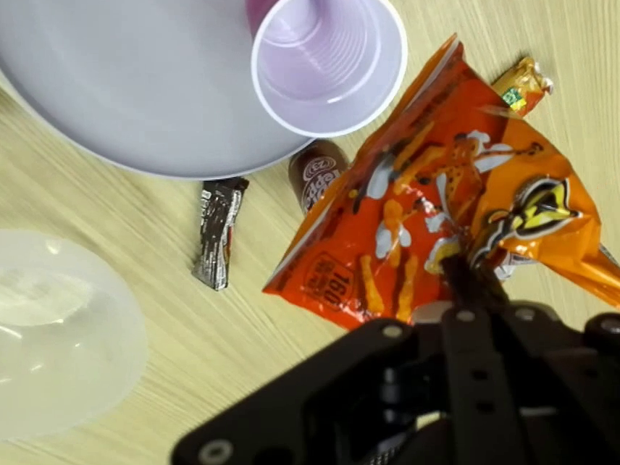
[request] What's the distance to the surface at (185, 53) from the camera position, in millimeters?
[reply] Approximately 400 mm.
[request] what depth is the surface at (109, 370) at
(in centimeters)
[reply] Approximately 50.5 cm.
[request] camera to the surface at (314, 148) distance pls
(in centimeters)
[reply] Approximately 46.3 cm.
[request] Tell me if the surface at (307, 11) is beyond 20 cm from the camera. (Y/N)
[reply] Y.
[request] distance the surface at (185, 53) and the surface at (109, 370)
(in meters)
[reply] Approximately 0.292 m.
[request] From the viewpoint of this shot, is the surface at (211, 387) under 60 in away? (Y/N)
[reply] Y.
